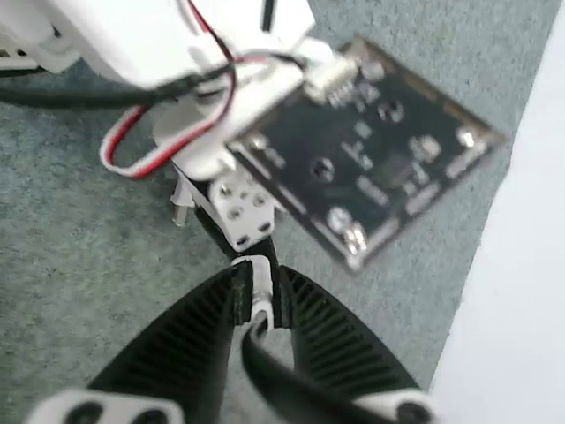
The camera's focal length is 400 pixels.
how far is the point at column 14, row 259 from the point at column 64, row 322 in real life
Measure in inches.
Approx. 2.1 inches

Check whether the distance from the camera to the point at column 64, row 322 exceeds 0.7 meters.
No

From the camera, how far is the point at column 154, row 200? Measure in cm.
Approx. 29.1 centimeters

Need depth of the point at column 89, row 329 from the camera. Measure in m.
Approx. 0.281 meters

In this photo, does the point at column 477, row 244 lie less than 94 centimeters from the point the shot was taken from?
Yes

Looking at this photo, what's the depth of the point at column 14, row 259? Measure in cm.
Approx. 25.1 centimeters

